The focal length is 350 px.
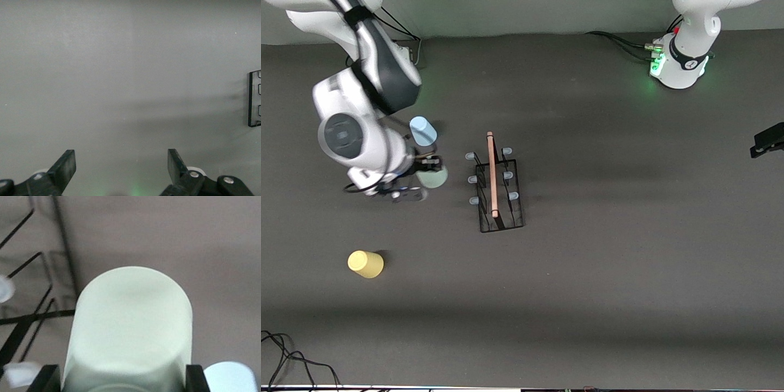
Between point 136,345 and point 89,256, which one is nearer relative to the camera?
point 136,345

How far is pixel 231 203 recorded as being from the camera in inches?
13.75

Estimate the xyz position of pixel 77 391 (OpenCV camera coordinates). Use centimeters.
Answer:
(-2.2, 4.0, 14.5)

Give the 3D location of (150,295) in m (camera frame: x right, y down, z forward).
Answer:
(0.011, 0.000, 0.192)

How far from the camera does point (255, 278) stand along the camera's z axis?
39.1 centimetres

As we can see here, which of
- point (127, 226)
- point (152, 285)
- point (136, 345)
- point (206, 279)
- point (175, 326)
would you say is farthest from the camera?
point (206, 279)

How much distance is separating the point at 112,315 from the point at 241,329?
0.29 m

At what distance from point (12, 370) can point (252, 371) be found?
0.33m

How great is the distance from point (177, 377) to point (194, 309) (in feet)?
0.89

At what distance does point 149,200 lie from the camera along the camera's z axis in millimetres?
351

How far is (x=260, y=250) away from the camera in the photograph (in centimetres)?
37.4

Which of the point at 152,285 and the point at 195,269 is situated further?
the point at 195,269

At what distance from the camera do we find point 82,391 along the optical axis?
0.471 feet

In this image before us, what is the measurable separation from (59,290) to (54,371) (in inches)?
10.38

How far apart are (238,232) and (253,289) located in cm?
7.5

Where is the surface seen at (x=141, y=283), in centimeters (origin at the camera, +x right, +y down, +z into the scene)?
(0.7, -0.6, 20.1)

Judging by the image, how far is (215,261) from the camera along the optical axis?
0.38 m

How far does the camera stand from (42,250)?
38.6 cm

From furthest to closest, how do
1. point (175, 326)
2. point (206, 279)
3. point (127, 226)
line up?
point (206, 279) > point (127, 226) > point (175, 326)

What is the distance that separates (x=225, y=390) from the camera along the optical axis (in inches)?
16.55

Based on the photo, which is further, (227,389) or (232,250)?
(227,389)

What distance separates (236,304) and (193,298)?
5.3 centimetres

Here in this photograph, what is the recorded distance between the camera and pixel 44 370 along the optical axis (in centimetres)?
15.4
